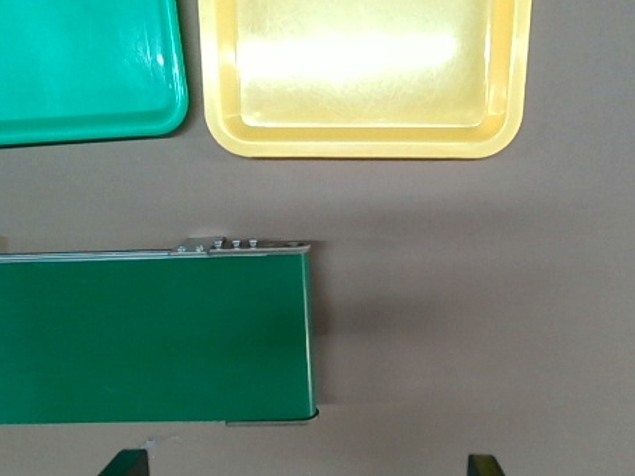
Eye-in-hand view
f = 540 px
Checking the surface at (225, 332) against the surface at (397, 469), the one with less depth is the surface at (225, 332).
The surface at (217, 415) appears at a camera distance of 19in.
Measured from the camera, the surface at (151, 401) is 19in away.
Along the camera's viewing axis, the surface at (155, 66) is 19in out.
The surface at (206, 471) is at a depth of 22in.
The camera's distance to the surface at (309, 391) comes out to 19in.
